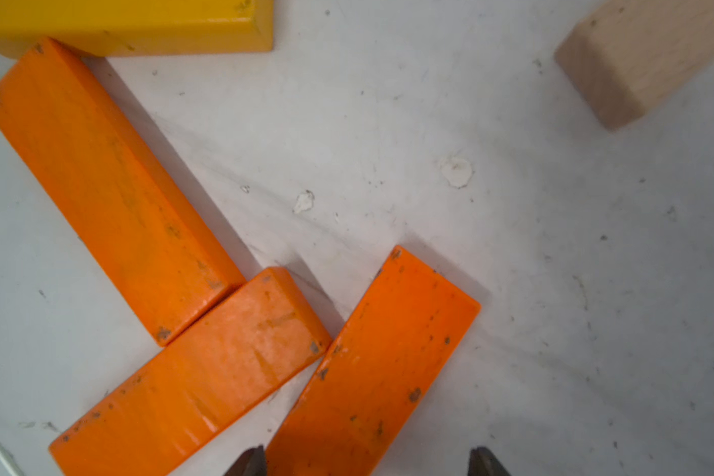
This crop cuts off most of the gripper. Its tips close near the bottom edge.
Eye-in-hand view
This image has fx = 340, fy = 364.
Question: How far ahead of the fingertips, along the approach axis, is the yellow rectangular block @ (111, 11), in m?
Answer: 0.053 meters

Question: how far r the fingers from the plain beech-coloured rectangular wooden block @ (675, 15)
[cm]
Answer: 13.4 centimeters

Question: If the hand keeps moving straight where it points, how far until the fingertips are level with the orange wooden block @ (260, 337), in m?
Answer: 0.015 meters

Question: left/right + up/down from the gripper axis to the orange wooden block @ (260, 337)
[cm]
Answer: left 3.0 centimeters, up 3.0 centimeters

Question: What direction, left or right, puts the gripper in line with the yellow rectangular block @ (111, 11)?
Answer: left

